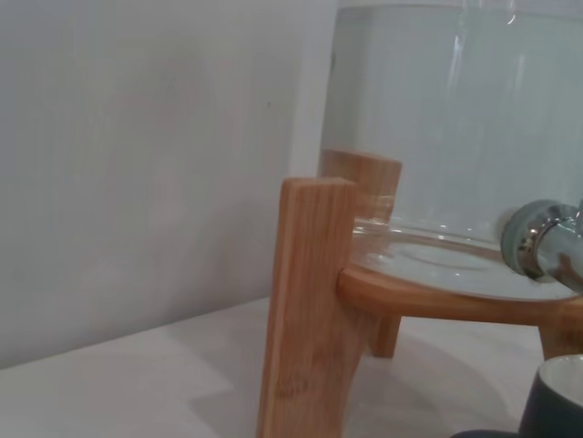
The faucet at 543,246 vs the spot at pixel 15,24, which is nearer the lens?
the faucet at 543,246
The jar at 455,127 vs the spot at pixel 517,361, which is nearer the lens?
the jar at 455,127
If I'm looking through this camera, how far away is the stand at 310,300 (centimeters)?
25.1 cm
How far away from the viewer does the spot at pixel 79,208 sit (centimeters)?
35.7 cm
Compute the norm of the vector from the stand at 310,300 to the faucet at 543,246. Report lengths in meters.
0.099 m
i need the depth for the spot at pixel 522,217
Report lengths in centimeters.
23.3 cm
